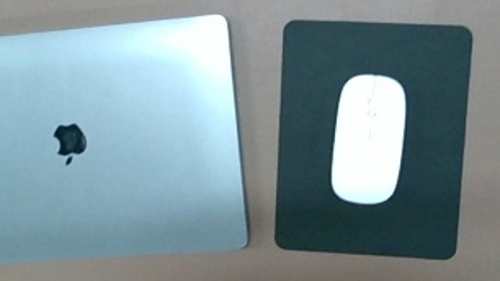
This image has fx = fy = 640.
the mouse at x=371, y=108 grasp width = 2 in.
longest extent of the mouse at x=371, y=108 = 4 in.
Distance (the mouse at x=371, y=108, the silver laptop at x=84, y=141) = 10 in.
